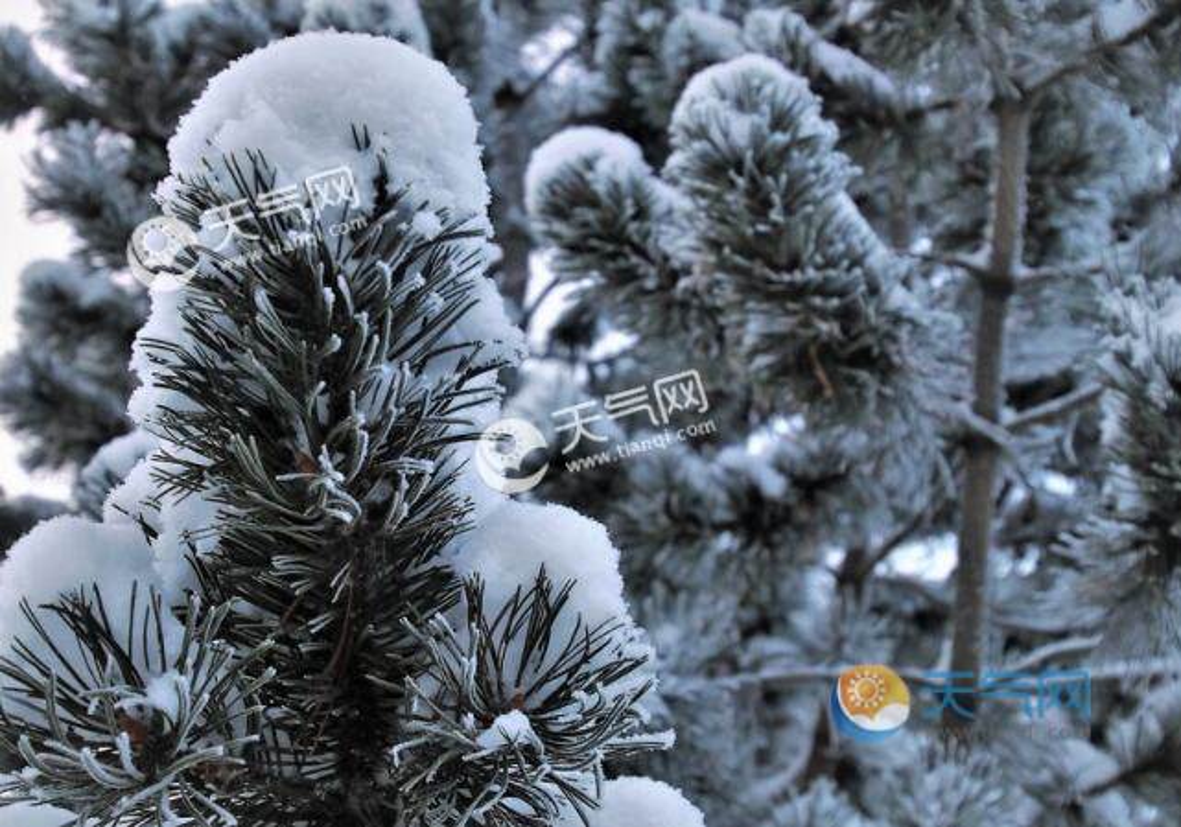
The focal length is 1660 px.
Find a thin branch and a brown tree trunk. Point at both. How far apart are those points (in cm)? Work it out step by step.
Thin branch: pixel (1054, 407), depth ≈ 214.5 cm
Brown tree trunk: pixel (988, 398), depth ≈ 218.4 cm
Offset across the image ≈ 7.7 cm
Depth offset = 218.4 - 214.5 = 3.9 cm
Distance = √(offset across the image² + depth offset²) = √(7.7² + 3.9²) = 8.6 cm
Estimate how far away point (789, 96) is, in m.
1.927
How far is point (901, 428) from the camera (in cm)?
205.4
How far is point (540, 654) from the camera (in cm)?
115.1
